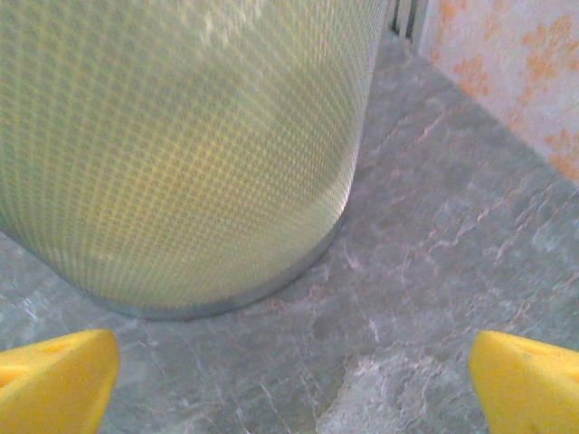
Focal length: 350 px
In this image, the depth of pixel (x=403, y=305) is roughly 192 mm.
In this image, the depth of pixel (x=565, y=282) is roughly 196 mm.
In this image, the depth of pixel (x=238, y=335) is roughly 186 mm.
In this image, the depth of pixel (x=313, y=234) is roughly 189 mm.
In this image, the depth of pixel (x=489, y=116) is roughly 296 mm.
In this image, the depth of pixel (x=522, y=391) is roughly 74 mm.
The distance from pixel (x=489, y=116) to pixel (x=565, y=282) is 157 mm.
